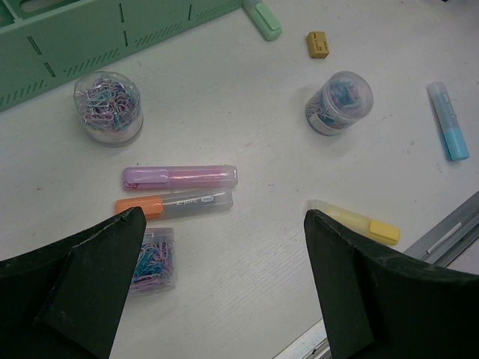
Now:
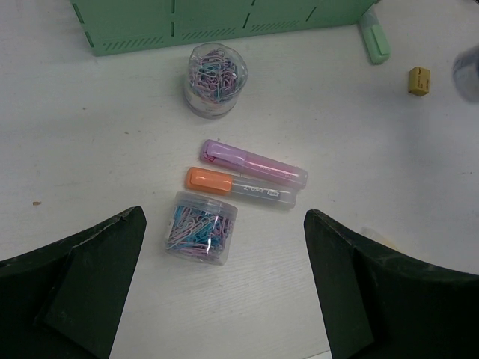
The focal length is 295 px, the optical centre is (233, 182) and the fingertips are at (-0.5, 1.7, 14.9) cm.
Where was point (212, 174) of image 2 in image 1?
[140, 201]
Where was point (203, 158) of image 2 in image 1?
[126, 188]
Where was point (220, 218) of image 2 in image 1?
[156, 244]
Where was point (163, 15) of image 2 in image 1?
[32, 59]
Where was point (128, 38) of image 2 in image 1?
[7, 92]
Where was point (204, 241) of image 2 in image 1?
[147, 272]
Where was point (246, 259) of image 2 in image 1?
[203, 271]
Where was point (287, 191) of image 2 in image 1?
[221, 192]
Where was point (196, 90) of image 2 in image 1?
[93, 124]
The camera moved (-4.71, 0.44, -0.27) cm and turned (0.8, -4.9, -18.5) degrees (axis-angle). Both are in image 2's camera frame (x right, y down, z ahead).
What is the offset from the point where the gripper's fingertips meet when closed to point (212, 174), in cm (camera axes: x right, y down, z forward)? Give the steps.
Same point in image 1: (140, 201)
Lens distortion: small
Without the rotation = (140, 201) rotated by (-0.8, 4.9, 18.5) degrees = (165, 179)
Shift in x = 165 - 212 = -47 px
Pixels from centre = 165 - 233 = -68 px
Depth = (focal length * move right - pixels from centre * move ahead) / shift = (295 * (-4.71) - (-68) * (-0.27)) / (-47) = (-1389.45 - 18.36) / (-47) = -1407.81 / (-47) = 30.0 cm
Right of the camera = (x - centre x) * depth / focal length = (212 - 233) * 30.0 / 295 = -2.1 cm
Down from the camera = (y - centre y) * depth / focal length = (174 - 182) * 30.0 / 295 = -0.8 cm
Offset = (right, down, depth) - fingertips = (-2.1, -0.8, 30.0) - (-0.5, 1.7, 14.9) = (-1.6, -2.5, 15.1) cm
Between the fingers? no
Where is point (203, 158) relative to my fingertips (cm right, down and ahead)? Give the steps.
Same point in image 1: (126, 188)
Lens distortion: small
Without the rotation = (126, 188) rotated by (-0.8, 4.9, 18.5) degrees = (156, 162)
Shift in x = 156 - 203 = -47 px
Pixels from centre = 156 - 233 = -77 px
Depth = (focal length * move right - pixels from centre * move ahead) / shift = (295 * (-4.71) - (-77) * (-0.27)) / (-47) = (-1389.45 - 20.79) / (-47) = -1410.24 / (-47) = 30.0 cm
Right of the camera = (x - centre x) * depth / focal length = (203 - 233) * 30.0 / 295 = -3.1 cm
Down from the camera = (y - centre y) * depth / focal length = (158 - 182) * 30.0 / 295 = -2.4 cm
Offset = (right, down, depth) - fingertips = (-3.1, -2.4, 30.0) - (-0.5, 1.7, 14.9) = (-2.6, -4.1, 15.1) cm
Between the fingers? no
